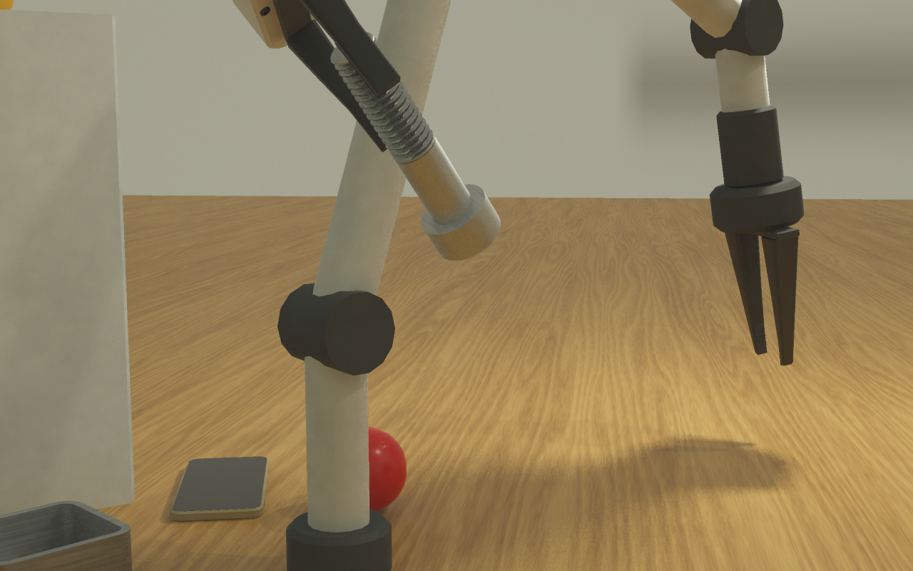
(1) What depth would a depth sensor at the camera report for the bolt at pixel 426,168? Give it in cm. Round it.
Solution: 47 centimeters
(2) the depth at the point at 810,203? Give it in cm. Round it.
Solution: 460 centimeters
(3) At what distance from the camera does the phone at pixel 221,489 appear? Give it in cm. Round it.
Solution: 91 centimeters
(4) Can you tell me whether the point at 371,561 or the point at 879,227 is closer to the camera?
Solution: the point at 371,561
